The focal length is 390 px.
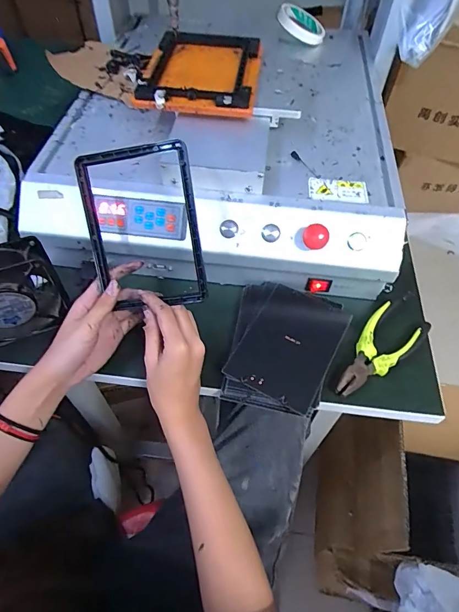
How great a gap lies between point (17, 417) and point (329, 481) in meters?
0.725

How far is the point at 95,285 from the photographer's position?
42.8cm

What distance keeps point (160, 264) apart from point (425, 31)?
525 millimetres

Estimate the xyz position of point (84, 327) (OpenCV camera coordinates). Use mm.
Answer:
(-152, 22, 405)

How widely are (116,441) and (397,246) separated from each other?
0.730m

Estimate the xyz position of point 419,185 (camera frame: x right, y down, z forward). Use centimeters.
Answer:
(80.9, -51.2, 164.7)

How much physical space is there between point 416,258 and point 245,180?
1.386m

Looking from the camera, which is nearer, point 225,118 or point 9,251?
point 9,251

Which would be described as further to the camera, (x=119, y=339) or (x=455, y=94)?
(x=455, y=94)

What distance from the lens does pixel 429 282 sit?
1.569 metres

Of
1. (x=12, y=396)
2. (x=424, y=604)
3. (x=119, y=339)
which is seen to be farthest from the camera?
(x=424, y=604)

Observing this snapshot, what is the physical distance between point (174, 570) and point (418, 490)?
1.818 feet

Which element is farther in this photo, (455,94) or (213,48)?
(455,94)

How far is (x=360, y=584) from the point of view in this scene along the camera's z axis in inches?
29.01

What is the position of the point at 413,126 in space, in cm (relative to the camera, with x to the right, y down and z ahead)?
(68.8, -67.2, 144.7)

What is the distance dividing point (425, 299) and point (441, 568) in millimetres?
1193

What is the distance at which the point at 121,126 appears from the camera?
54.9cm

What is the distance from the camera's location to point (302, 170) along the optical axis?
0.487 m

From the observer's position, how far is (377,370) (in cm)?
44.9

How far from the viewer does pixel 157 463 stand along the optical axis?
3.335ft

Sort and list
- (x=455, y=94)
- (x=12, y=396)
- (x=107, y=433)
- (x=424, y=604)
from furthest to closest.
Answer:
(x=455, y=94), (x=107, y=433), (x=424, y=604), (x=12, y=396)

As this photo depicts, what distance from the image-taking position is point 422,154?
1524 mm

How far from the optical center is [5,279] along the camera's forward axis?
408 mm
